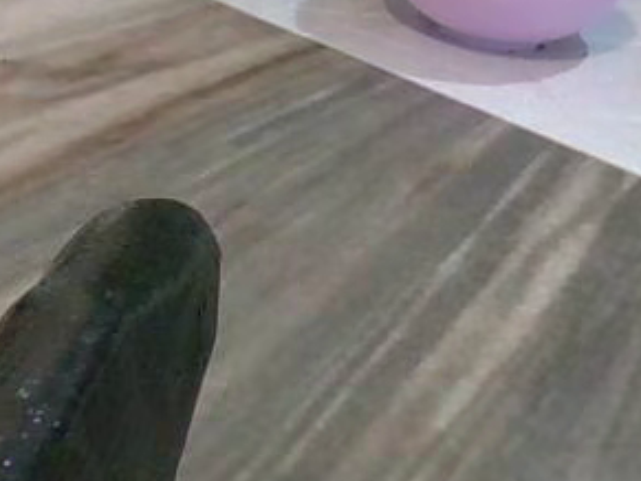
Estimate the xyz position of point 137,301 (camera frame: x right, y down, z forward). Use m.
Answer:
(-0.015, 0.005, 0.079)

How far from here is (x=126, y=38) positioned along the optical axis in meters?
0.398

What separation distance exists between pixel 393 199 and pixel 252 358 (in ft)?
0.309

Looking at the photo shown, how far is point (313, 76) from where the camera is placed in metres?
0.382

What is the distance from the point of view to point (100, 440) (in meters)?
0.071

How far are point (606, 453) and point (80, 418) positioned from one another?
163 mm

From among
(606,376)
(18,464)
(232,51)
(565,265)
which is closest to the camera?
(18,464)

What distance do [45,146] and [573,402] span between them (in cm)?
19.1

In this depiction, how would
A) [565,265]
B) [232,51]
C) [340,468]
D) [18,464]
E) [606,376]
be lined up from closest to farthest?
[18,464] < [340,468] < [606,376] < [565,265] < [232,51]

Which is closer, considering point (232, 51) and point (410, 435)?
point (410, 435)

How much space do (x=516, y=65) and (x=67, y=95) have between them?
21.1 centimetres

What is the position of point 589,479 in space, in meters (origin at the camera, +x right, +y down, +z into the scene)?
(0.060, 0.054, 0.195)

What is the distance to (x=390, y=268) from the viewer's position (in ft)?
0.855

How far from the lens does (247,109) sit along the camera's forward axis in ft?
1.138

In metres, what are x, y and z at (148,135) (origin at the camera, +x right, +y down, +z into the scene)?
(-0.058, -0.037, 0.320)

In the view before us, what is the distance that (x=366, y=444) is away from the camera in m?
0.200

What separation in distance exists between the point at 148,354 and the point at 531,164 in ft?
0.885

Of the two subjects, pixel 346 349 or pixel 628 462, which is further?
pixel 346 349

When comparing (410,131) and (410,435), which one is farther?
(410,131)

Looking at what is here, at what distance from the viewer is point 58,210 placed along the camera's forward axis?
27.3 centimetres

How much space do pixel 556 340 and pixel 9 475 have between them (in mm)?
195

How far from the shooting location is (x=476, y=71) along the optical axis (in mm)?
415

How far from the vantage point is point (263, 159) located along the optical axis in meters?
0.313
